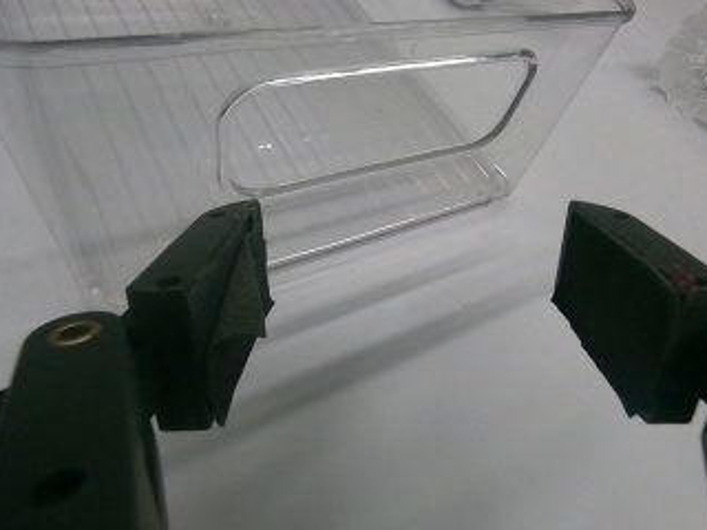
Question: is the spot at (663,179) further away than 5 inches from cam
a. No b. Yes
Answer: b. Yes

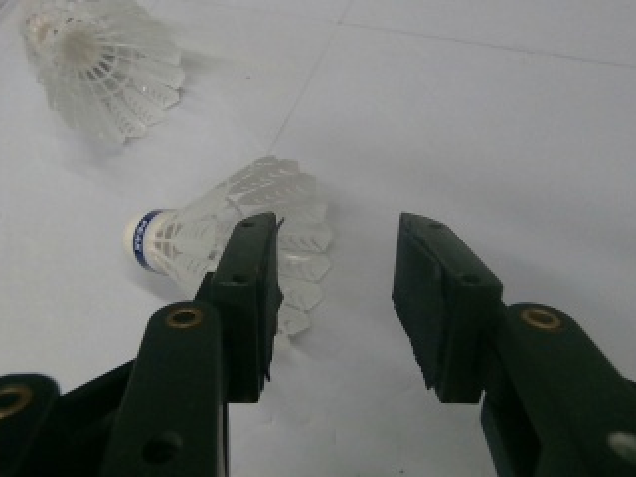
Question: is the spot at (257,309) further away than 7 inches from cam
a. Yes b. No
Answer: b. No

